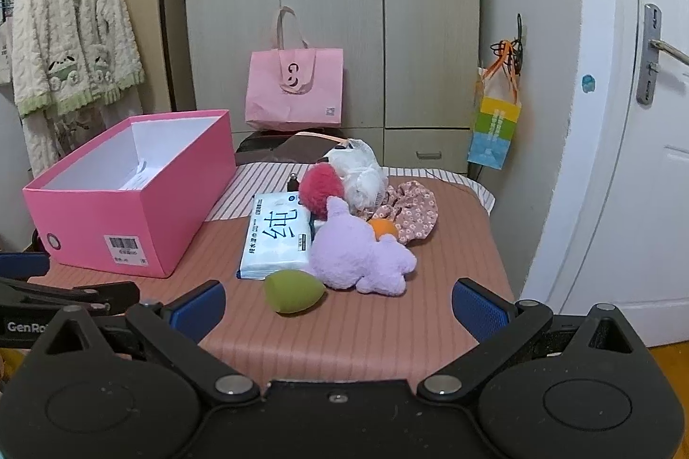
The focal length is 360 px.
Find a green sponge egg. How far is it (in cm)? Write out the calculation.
Location: (293, 291)
Edges: (265, 296), (323, 285)
Span in pixels = sqrt((323 - 265)**2 + (296 - 285)**2) = 59 px
Physical span ~ 5.5 cm
Distance from the camera = focal length * physical span / span in pixels = 360 * 5.5 / 59 = 33.6 cm
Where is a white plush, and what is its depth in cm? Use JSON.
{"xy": [359, 172], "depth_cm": 43.3}
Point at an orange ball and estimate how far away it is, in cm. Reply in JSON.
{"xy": [383, 227], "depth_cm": 37.3}
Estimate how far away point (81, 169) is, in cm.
42.7
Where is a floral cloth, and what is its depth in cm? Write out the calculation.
Location: (411, 210)
Edges: (385, 194), (432, 230)
Span in pixels = sqrt((432 - 385)**2 + (230 - 194)**2) = 59 px
Physical span ~ 7.3 cm
Distance from the camera = focal length * physical span / span in pixels = 360 * 7.3 / 59 = 44.5 cm
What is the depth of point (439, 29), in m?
1.106
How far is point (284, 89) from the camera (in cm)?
110.5
